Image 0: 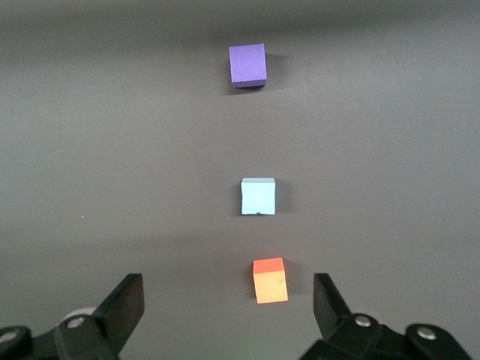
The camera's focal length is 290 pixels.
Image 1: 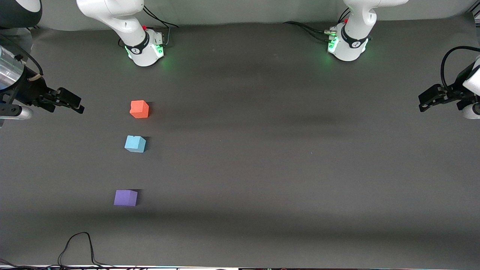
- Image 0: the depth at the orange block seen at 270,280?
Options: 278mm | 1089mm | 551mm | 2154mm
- 551mm
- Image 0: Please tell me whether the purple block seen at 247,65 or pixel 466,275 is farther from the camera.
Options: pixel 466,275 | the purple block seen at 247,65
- pixel 466,275
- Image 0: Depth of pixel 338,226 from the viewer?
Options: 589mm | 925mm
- 589mm
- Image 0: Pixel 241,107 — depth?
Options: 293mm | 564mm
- 564mm
